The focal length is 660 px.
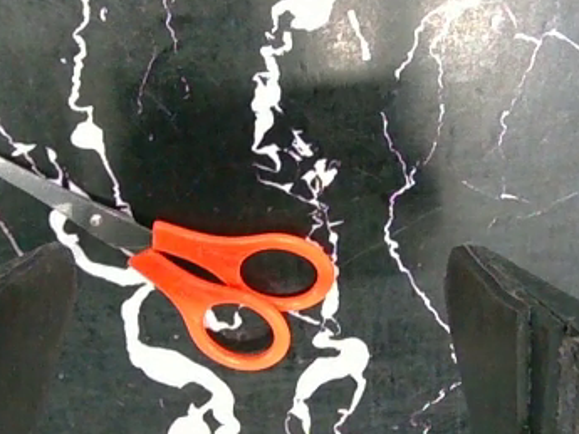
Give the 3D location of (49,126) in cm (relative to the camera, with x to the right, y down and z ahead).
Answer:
(-5.3, -2.0, 14.5)

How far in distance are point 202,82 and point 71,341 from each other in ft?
0.263

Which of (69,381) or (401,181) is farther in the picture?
(69,381)

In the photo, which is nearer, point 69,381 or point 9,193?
point 9,193

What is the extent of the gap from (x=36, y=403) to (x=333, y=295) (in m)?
0.077

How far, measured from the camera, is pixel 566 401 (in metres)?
0.090

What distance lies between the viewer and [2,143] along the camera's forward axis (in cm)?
14.6

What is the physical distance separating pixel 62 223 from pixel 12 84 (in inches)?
1.39

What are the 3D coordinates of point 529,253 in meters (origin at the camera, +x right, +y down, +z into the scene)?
(0.062, 0.009, 0.171)

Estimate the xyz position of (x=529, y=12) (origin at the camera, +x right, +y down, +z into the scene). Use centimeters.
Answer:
(5.1, -4.4, 13.8)

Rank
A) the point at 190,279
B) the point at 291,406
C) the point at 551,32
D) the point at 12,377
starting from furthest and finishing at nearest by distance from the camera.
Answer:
the point at 291,406
the point at 190,279
the point at 551,32
the point at 12,377

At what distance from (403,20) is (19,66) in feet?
0.267

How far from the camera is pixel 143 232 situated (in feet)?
0.522

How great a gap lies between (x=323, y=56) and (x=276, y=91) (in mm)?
13

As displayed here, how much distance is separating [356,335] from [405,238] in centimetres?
3.3

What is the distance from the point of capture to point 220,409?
192 millimetres

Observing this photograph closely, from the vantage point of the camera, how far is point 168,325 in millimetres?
175

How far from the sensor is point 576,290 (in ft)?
0.584

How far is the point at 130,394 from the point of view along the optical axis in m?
0.187

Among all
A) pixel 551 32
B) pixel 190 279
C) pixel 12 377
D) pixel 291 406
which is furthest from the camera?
pixel 291 406

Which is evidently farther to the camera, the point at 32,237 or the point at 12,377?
the point at 32,237

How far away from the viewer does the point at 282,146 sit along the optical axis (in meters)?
0.151

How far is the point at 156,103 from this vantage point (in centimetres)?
14.3
